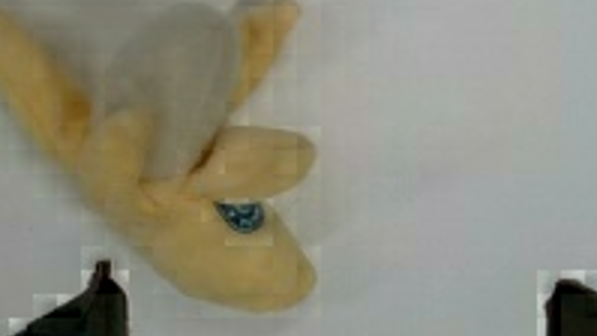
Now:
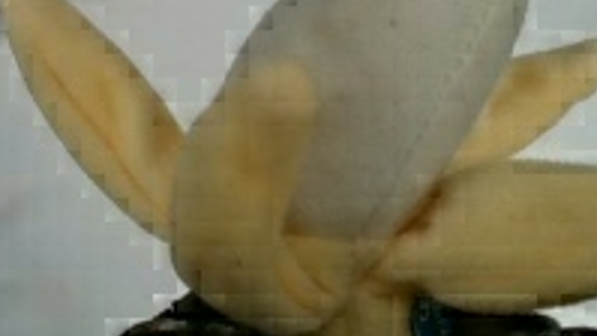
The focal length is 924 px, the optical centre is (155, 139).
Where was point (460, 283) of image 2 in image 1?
moved
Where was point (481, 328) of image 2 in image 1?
on the gripper
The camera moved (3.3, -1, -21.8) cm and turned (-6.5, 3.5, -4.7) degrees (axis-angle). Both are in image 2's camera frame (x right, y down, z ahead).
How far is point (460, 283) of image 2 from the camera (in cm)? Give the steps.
Match in image 1: it moved, so can't triangulate
Depth by eye ≈ 17.0 cm
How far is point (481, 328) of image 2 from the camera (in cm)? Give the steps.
Match in image 1: it moves with the camera, so can't triangulate
Depth by eye ≈ 14.5 cm
